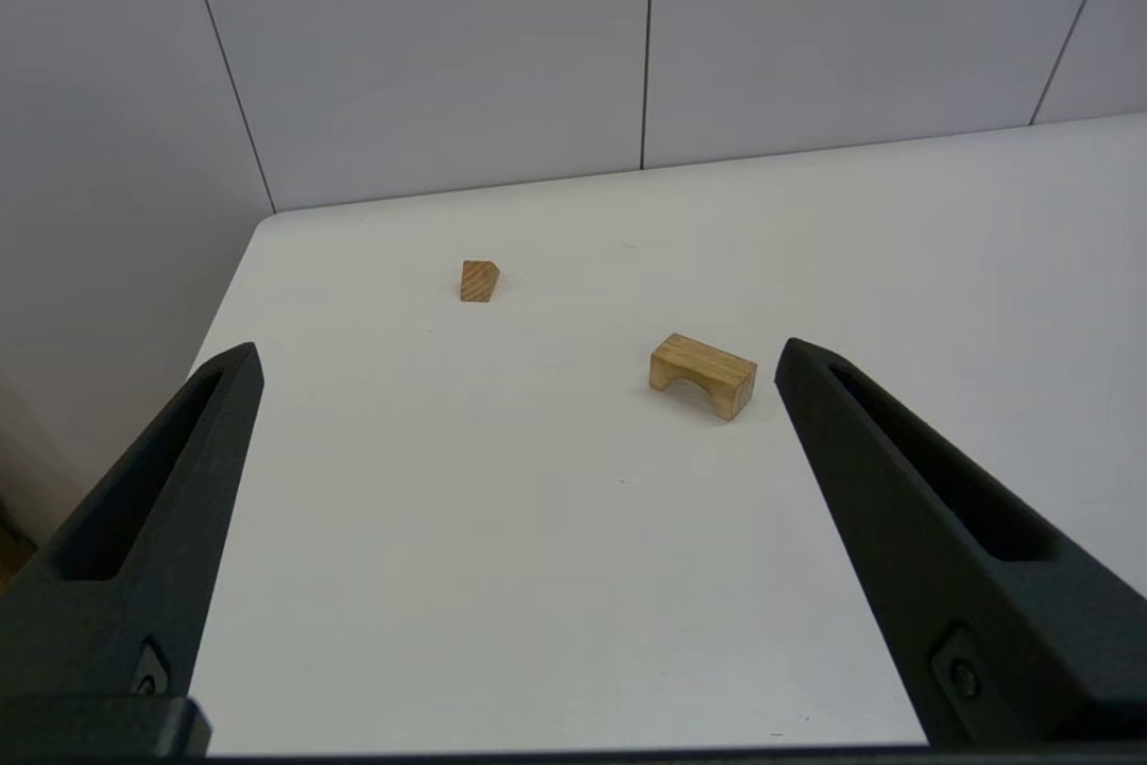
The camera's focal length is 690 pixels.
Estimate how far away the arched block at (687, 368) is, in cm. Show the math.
Actual span ≈ 6.8 cm
Endpoints: (651, 353), (751, 396)
Span in pixels = √((751 − 651)² + (396 − 353)²) = 109 px
Distance = focal length × actual span / span in pixels = 690 × 6.8 / 109 = 43.0 cm
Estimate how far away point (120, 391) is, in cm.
91.0
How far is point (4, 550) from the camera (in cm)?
116.4
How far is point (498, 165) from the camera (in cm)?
72.4
